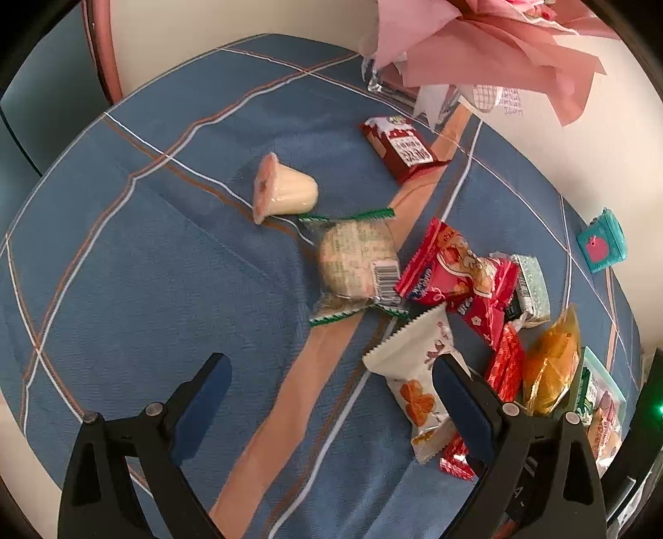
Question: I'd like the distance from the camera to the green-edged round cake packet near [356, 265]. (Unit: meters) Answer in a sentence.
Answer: Measured from the camera, the green-edged round cake packet near [356, 265] is 0.147 m away.

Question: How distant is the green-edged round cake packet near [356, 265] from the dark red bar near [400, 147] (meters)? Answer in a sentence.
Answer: The actual distance between the dark red bar near [400, 147] and the green-edged round cake packet near [356, 265] is close to 0.121 m.

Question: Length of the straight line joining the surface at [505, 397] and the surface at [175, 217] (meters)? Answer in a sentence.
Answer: The distance of the surface at [505, 397] from the surface at [175, 217] is about 0.270 m.

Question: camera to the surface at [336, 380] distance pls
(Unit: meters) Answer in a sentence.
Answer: Seen from the camera, the surface at [336, 380] lies at a depth of 0.141 m.

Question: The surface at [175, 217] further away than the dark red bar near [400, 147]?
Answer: No.

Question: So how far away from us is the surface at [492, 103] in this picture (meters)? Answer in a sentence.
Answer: The camera is separated from the surface at [492, 103] by 0.147 m.

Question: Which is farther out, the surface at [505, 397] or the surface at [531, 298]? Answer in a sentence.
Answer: Of the pair the surface at [505, 397] and the surface at [531, 298], the one farther out is the surface at [531, 298].

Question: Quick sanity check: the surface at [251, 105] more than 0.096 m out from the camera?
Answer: Yes.

